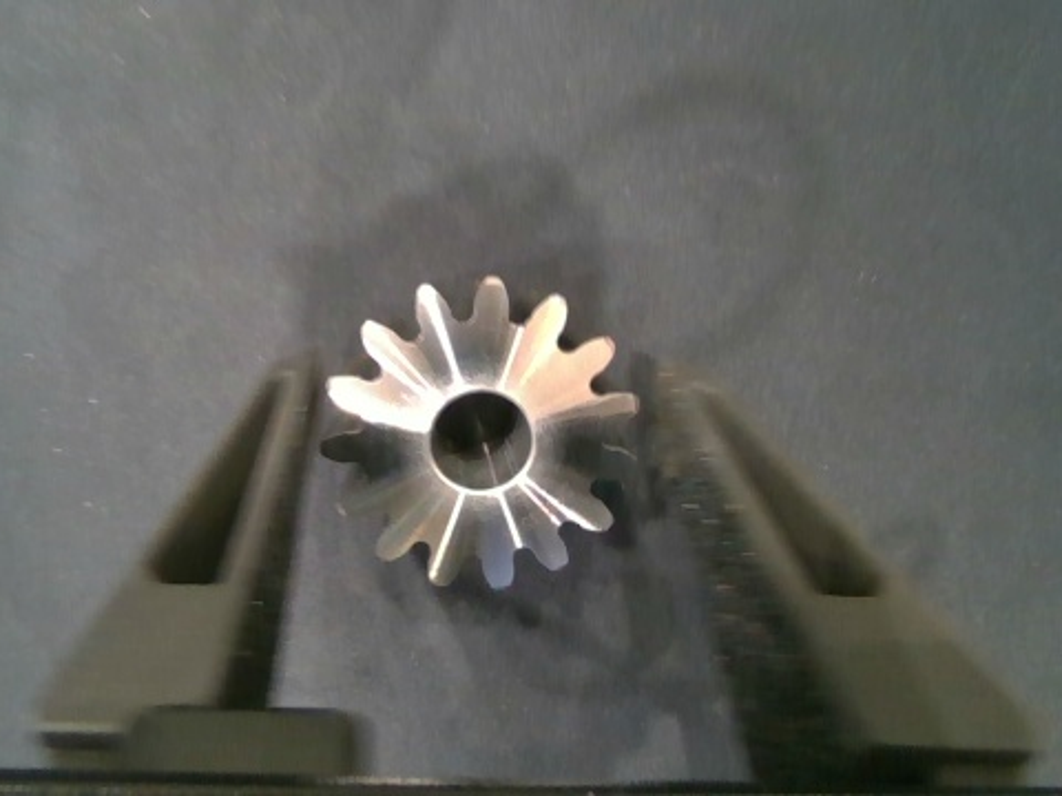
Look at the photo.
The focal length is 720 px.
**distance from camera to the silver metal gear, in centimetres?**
11 cm, roughly.

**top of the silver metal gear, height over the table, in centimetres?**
It reaches 4 cm.

